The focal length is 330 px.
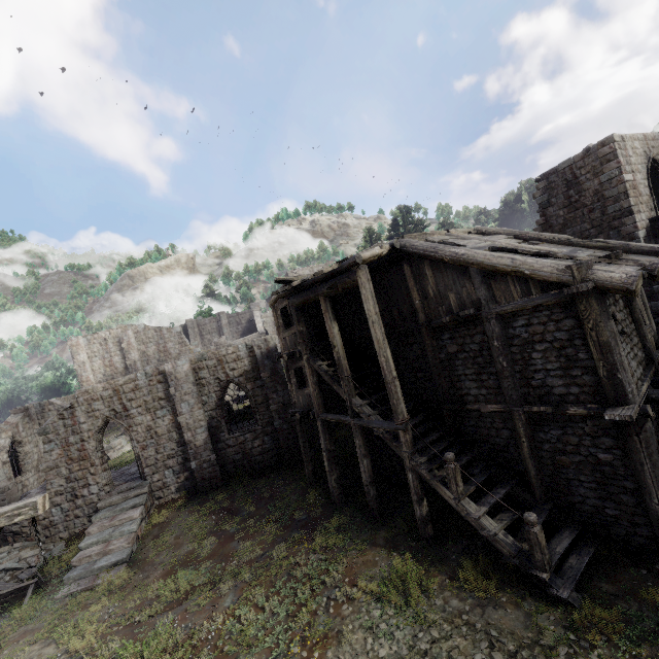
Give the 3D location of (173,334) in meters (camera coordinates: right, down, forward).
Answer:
(-17.83, 0.53, 37.66)

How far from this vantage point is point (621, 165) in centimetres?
1653

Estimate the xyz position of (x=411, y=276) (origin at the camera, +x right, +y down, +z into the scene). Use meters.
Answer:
(2.87, -1.86, 11.55)

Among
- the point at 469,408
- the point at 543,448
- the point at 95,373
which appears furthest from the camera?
the point at 95,373

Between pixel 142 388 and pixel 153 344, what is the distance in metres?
20.9

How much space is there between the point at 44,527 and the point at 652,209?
3592 cm

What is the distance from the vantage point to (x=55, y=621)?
1138 centimetres

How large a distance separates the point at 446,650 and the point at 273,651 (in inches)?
163

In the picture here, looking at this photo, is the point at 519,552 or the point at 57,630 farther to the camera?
the point at 57,630

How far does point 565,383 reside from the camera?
844 cm

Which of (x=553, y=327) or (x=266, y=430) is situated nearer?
(x=553, y=327)

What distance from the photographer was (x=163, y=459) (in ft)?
60.8

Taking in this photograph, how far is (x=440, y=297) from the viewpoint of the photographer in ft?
35.7

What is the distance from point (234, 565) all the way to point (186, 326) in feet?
128

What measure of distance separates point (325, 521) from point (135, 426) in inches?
481

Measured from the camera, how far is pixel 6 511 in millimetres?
4051

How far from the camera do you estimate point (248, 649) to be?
839 centimetres

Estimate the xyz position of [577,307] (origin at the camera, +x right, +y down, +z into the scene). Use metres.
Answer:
(5.94, -0.53, 7.91)

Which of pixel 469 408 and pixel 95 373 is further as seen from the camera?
pixel 95 373

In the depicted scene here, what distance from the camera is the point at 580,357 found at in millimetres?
8102

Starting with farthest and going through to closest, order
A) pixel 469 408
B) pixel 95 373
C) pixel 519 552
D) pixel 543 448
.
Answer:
pixel 95 373 > pixel 469 408 > pixel 543 448 > pixel 519 552

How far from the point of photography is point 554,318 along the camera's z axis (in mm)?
8398

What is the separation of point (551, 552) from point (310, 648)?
20.7 ft
